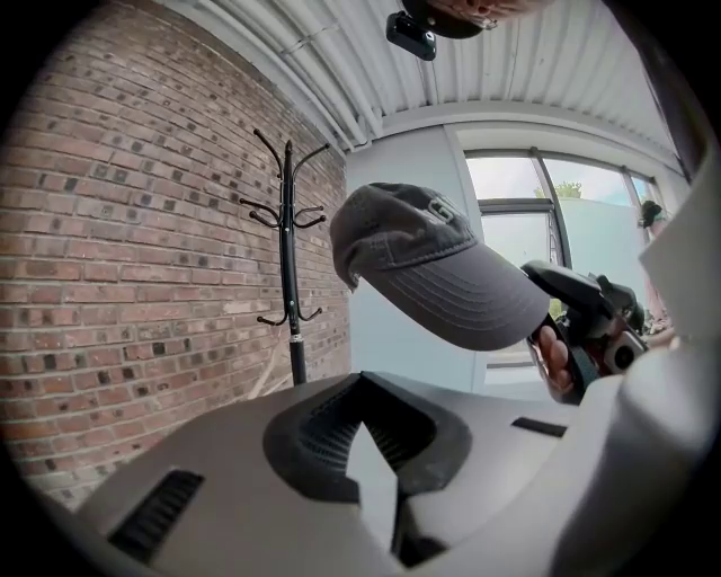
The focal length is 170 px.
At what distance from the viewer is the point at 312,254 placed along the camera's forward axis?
1.12m

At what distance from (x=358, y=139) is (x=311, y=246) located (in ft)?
3.71

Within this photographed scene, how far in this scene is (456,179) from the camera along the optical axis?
3.900 feet

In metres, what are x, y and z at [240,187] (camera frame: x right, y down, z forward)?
(-0.550, -0.464, 0.622)

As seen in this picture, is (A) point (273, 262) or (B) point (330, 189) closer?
(A) point (273, 262)

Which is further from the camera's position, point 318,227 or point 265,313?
point 318,227

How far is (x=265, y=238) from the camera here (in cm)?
77.3

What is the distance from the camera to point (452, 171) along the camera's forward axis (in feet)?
3.94

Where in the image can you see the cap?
(438, 271)

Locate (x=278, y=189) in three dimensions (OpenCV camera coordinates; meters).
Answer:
(-0.459, -0.557, 0.834)

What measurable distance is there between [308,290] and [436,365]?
3.899 ft

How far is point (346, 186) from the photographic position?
5.270 ft

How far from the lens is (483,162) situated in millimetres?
1267

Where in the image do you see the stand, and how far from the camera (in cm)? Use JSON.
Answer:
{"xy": [288, 258], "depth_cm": 55.4}

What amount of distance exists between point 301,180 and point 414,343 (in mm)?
1508

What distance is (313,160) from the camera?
3.647 feet

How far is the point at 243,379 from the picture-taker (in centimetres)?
61.3

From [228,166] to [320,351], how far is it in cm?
119.3
